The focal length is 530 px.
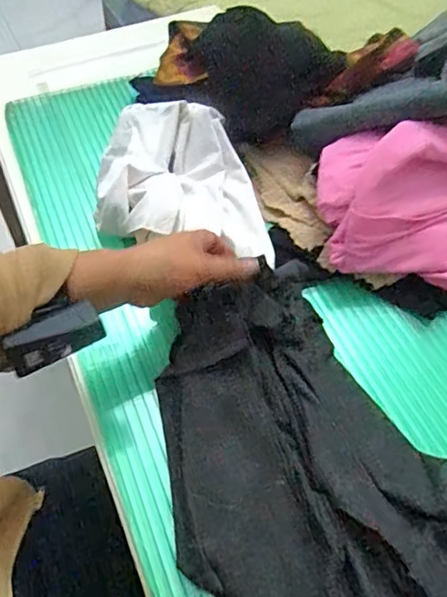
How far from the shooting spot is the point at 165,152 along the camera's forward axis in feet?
2.068

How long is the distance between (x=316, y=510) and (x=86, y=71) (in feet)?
2.337

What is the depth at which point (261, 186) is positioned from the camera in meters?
0.642

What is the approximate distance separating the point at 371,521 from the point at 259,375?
0.145 metres

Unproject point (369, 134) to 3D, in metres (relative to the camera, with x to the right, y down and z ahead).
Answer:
(0.158, -0.178, 0.571)

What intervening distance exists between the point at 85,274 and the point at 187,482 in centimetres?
19.5

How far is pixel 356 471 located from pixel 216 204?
0.308 metres

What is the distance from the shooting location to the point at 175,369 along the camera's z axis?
1.675 feet

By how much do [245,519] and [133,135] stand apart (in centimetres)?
44.8

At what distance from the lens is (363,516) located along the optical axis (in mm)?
445

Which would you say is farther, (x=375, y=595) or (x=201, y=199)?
(x=201, y=199)

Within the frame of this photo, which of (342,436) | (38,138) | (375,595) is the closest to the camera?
(375,595)

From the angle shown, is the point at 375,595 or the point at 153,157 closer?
the point at 375,595

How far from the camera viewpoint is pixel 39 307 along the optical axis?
0.394 m

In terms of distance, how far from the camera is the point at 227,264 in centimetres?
48.6

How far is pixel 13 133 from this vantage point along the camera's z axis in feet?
2.381

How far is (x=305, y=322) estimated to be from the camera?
535 mm

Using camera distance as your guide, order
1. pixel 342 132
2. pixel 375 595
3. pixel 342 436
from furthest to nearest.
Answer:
pixel 342 132, pixel 342 436, pixel 375 595

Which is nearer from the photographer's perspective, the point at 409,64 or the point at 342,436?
the point at 342,436

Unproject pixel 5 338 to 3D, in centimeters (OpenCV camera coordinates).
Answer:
(-15.7, 2.9, 37.8)

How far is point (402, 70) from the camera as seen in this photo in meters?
0.627

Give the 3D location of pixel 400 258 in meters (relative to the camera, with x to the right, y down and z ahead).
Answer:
(0.179, -0.042, 0.549)

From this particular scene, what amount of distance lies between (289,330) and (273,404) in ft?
0.236
